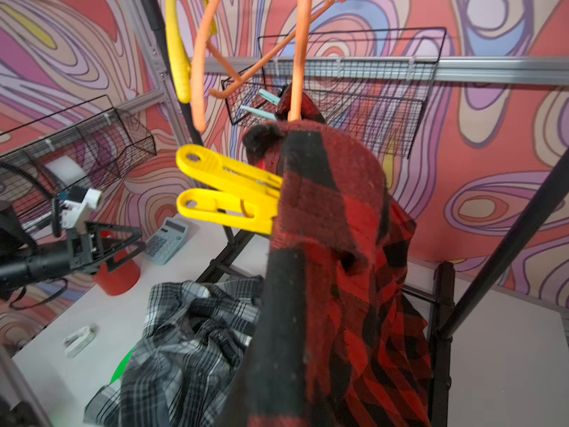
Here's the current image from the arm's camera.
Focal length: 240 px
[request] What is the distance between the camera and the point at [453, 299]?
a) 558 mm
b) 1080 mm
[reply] a
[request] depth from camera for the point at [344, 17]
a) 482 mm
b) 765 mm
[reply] a
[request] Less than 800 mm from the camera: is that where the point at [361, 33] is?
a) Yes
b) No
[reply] a
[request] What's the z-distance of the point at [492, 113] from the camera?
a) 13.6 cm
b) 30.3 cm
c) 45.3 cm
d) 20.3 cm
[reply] c
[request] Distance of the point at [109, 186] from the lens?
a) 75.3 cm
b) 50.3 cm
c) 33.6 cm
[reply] a
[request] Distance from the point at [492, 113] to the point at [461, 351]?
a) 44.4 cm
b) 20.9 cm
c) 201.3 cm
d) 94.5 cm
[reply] a
